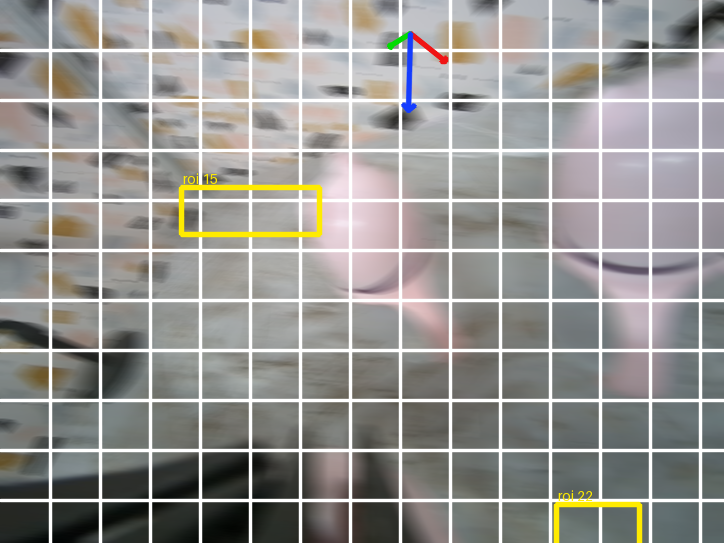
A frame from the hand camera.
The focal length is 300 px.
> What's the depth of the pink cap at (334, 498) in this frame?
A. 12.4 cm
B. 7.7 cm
B. 7.7 cm
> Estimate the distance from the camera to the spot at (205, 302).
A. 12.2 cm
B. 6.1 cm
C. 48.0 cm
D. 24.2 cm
C. 48.0 cm
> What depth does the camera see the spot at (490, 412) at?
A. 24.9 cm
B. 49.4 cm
A. 24.9 cm
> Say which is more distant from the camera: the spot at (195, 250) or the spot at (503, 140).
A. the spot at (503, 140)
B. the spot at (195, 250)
B. the spot at (195, 250)
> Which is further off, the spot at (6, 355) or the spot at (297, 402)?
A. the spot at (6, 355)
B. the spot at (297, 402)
A. the spot at (6, 355)
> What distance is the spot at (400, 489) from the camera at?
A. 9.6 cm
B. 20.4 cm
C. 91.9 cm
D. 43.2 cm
A. 9.6 cm
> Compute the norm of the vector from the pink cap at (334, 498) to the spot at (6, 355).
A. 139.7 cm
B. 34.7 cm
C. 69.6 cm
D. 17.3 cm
C. 69.6 cm
